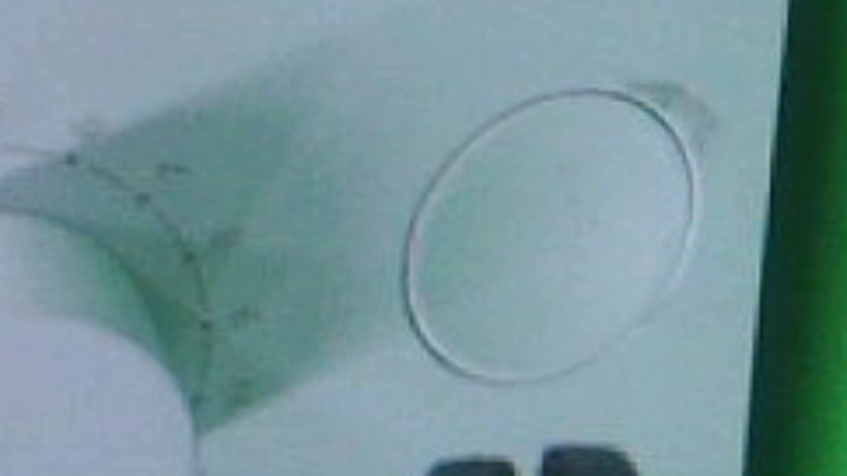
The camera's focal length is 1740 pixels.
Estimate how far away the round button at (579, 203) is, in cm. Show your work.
Actual size: about 3.4 cm
Opposite edges: (432, 351), (664, 119)
Size in pixels = sqrt((664 - 432)^2 + (351 - 119)^2) = 328 px
Depth = focal length * actual size / size in pixels = 1740 * 3.4 / 328 = 18.0 cm
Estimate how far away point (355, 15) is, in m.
0.161
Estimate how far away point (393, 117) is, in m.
0.166
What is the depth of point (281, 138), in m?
0.162
